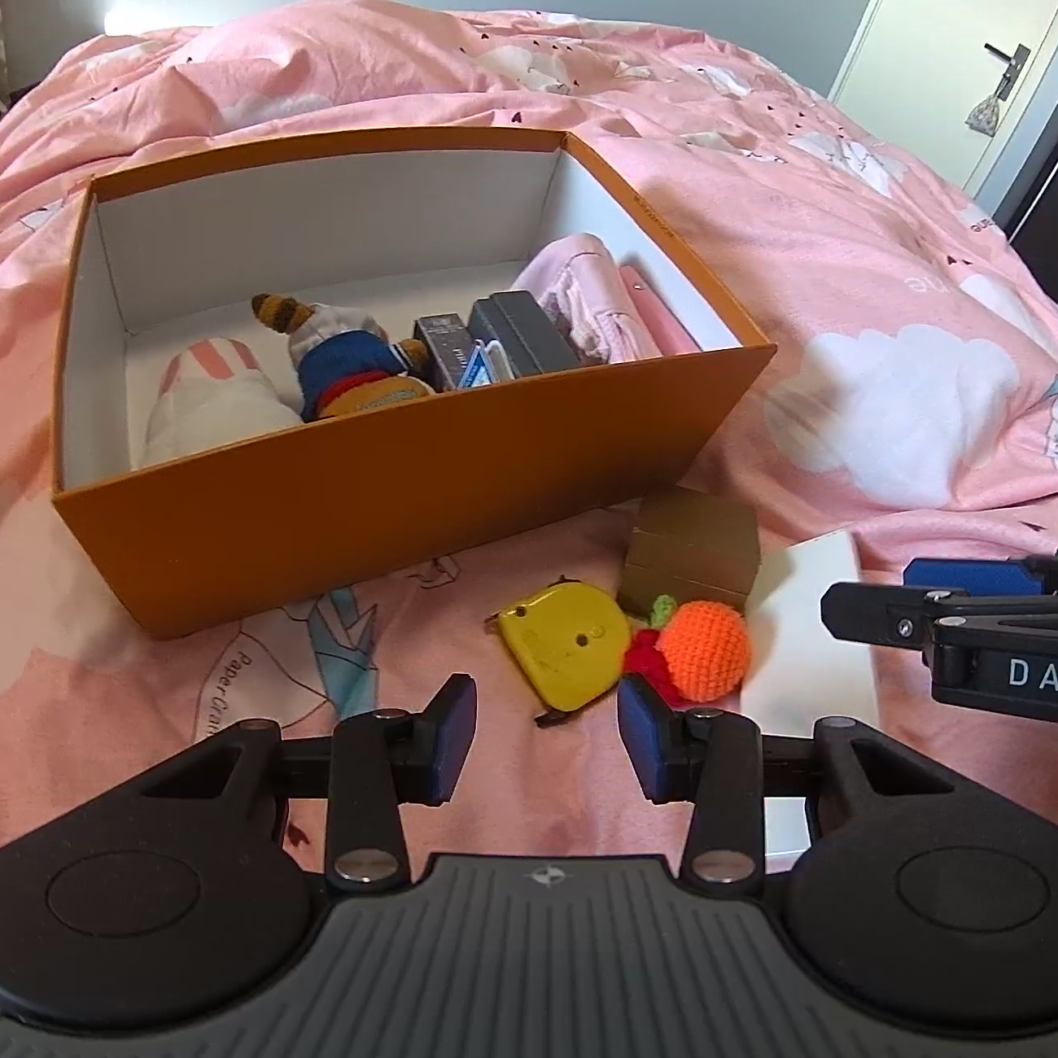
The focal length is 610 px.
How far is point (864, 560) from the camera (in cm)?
27.9
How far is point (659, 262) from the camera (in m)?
0.308
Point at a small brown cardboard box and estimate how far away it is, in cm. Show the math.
Position in the image: (696, 545)
Edge pixels: (630, 544), (755, 574)
Size in the image = √((755 − 630)² + (574 − 544)²) = 129 px
Real size ≈ 5.7 cm
Distance from the camera = focal length × real size ÷ size in the image = 610 × 5.7 ÷ 129 = 27.0 cm
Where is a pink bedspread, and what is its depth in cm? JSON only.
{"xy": [931, 409], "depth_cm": 27.8}
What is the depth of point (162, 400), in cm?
21.5
